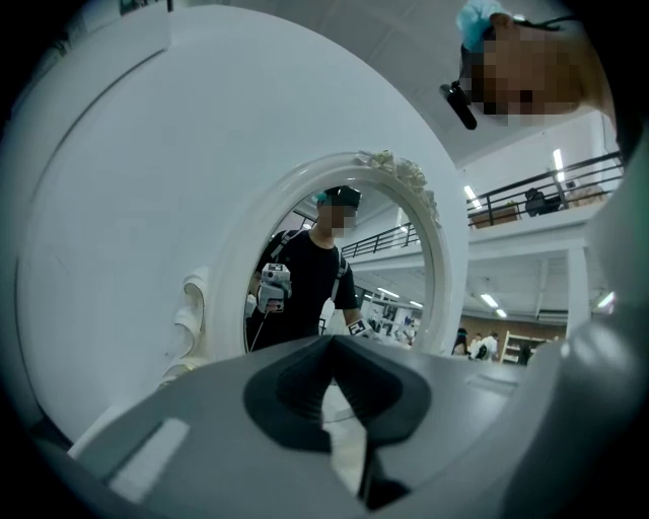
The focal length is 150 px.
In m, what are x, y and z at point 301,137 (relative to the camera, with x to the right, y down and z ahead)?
(-0.054, -0.243, 0.256)

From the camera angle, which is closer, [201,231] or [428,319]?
[201,231]

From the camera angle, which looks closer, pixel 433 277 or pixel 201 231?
pixel 201 231

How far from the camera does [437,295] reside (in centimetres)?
37.5

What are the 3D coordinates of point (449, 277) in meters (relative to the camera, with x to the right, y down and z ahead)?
(0.346, 0.053, 0.370)

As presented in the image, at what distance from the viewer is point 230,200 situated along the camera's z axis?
0.204 metres

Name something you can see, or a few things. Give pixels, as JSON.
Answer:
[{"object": "mirror", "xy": [335, 273]}]

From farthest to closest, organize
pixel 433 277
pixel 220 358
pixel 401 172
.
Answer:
1. pixel 433 277
2. pixel 401 172
3. pixel 220 358

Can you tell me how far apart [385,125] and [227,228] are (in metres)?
0.556

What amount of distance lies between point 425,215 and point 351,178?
234 millimetres

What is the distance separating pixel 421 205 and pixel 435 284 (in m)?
0.227

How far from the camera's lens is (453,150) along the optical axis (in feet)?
9.043

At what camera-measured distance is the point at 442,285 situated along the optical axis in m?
0.369

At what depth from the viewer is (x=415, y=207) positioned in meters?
0.374

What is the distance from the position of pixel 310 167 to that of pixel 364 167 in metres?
0.122

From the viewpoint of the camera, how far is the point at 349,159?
0.905ft

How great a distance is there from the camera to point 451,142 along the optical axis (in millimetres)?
2630

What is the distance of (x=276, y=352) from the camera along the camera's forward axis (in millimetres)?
78
